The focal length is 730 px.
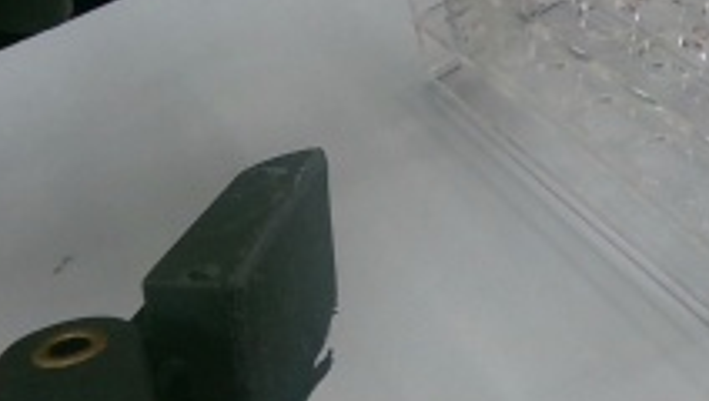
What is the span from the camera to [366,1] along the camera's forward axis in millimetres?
342

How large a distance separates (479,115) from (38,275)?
167mm

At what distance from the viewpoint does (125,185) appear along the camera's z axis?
0.30 m

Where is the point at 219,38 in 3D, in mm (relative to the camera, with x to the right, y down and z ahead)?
(-59, -74, 348)

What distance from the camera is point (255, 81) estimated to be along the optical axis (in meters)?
0.32

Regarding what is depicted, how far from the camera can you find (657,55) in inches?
6.94

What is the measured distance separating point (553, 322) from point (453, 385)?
1.40 inches

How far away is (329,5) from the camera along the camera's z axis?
0.35 m

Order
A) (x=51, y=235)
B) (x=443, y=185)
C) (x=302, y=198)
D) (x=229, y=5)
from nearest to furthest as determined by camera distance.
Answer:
(x=302, y=198)
(x=443, y=185)
(x=51, y=235)
(x=229, y=5)

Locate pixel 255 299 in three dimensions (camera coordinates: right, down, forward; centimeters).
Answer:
(-0.9, 1.0, 7.7)

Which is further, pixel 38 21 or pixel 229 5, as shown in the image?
pixel 229 5

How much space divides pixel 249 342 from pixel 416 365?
5.84 inches

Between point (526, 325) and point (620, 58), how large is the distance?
85 millimetres

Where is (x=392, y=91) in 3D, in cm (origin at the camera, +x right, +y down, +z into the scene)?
(1.7, -4.4, 29.8)

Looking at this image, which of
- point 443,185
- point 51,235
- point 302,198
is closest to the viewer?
point 302,198

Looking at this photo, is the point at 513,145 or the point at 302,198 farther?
the point at 513,145

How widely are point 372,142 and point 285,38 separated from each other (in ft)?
0.27

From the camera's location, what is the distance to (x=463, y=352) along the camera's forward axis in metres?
0.21

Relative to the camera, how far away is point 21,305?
0.27 m

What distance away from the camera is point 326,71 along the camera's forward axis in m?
0.32

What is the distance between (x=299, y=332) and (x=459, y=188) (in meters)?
0.17

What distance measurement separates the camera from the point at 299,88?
1.024 feet
